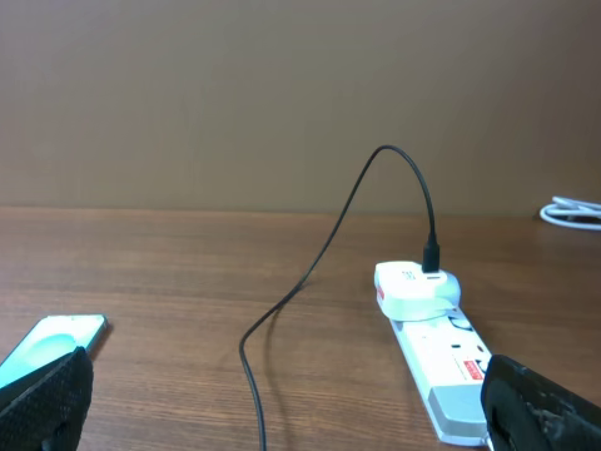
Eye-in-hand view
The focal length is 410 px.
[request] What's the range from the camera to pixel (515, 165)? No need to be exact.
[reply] It's about 59 cm away.
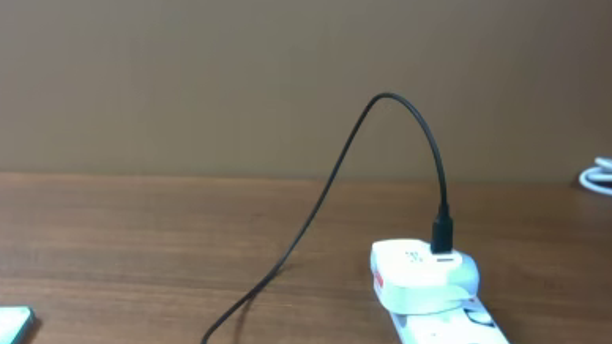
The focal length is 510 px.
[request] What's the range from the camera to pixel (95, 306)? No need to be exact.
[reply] It's about 40 cm away.
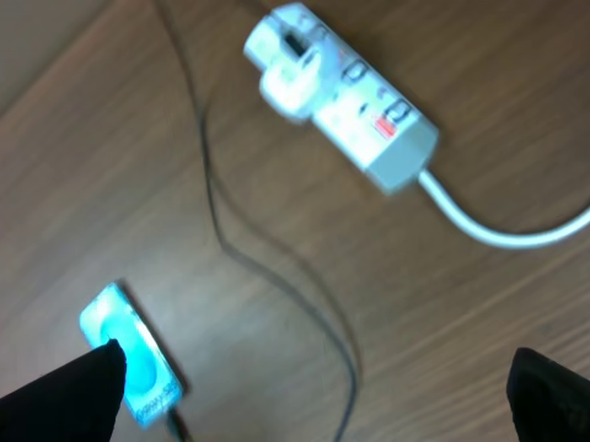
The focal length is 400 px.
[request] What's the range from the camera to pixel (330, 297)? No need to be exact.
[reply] It's about 37 cm away.
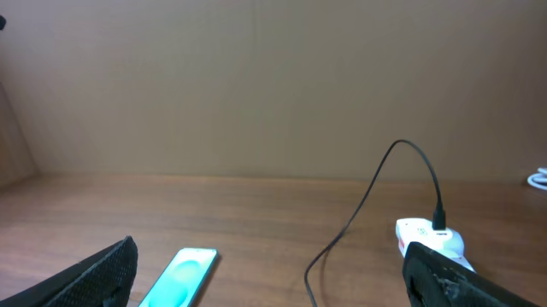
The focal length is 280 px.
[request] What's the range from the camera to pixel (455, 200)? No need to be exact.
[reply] It's about 51 cm away.
